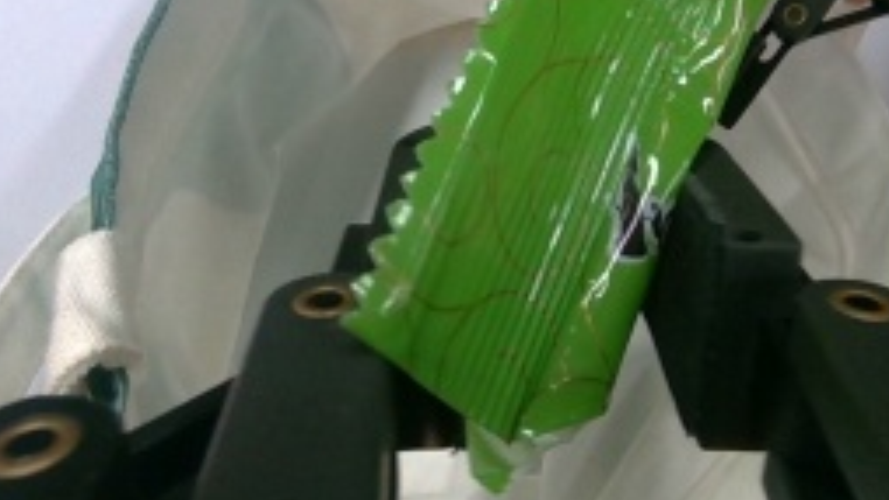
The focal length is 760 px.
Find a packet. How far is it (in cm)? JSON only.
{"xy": [582, 117], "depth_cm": 8.3}
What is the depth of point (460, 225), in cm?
7.8
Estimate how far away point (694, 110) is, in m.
0.089
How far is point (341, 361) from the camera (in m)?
0.069
